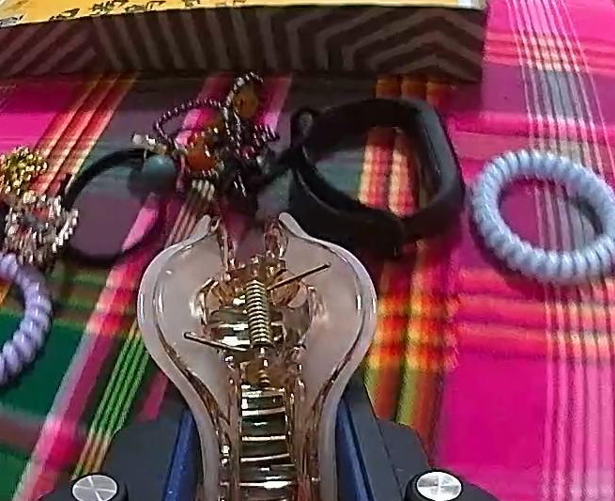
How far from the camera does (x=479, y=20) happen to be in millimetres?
207

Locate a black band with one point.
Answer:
(373, 176)

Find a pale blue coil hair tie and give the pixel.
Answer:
(548, 214)

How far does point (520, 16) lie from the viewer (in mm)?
265

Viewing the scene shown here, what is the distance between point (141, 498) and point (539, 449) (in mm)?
105

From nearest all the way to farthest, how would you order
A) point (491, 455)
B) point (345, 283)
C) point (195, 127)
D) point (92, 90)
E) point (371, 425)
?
point (371, 425)
point (345, 283)
point (491, 455)
point (195, 127)
point (92, 90)

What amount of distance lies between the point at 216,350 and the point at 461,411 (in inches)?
2.92

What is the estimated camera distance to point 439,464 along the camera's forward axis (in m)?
0.14

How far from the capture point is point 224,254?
117mm

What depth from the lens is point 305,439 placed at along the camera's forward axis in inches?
3.86

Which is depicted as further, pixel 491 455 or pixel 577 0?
pixel 577 0

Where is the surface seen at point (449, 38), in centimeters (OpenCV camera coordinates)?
(5.8, -8.4, 21.6)

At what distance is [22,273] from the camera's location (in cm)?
17.7

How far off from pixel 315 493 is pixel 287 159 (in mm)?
122

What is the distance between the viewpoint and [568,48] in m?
0.24

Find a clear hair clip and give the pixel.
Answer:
(258, 344)

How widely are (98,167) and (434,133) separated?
12.8cm

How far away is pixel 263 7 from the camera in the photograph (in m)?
0.22

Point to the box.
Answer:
(190,43)

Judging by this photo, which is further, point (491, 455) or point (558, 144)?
point (558, 144)

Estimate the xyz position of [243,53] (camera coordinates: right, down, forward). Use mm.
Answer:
(-27, -85, 239)
